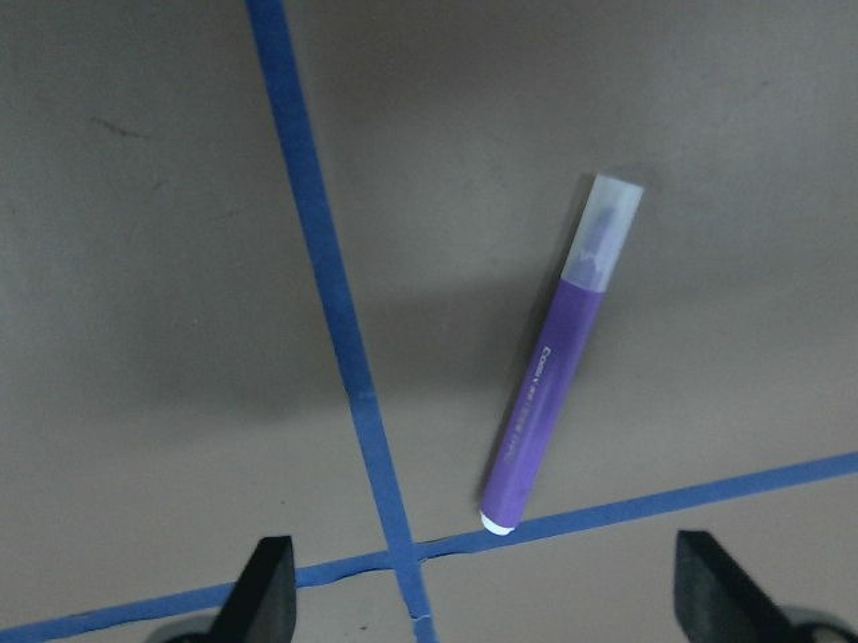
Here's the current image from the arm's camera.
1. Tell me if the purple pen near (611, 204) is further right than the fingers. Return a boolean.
True
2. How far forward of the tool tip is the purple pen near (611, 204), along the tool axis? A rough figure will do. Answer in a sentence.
In the pointing direction, the distance still to close between the jaws and the purple pen near (611, 204) is 0.05 meters.
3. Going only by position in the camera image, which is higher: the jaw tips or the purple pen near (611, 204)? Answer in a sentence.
In the camera image, the purple pen near (611, 204) appears higher than the jaw tips.
